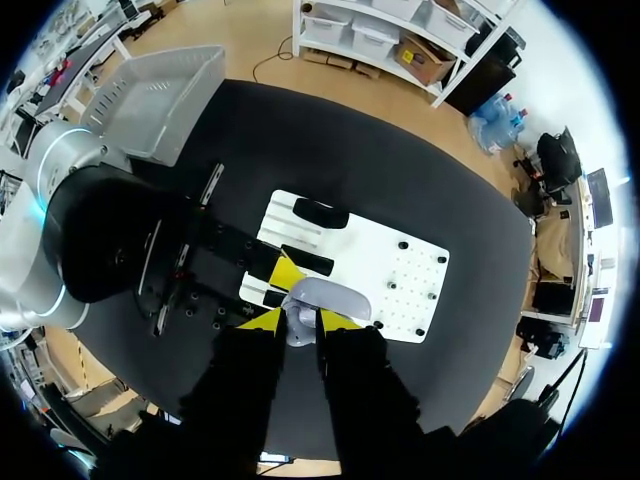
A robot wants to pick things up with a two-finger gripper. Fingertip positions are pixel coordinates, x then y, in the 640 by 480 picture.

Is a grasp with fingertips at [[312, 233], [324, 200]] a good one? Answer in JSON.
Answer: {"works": true}

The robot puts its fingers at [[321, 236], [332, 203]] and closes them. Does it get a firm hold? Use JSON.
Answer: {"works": true}

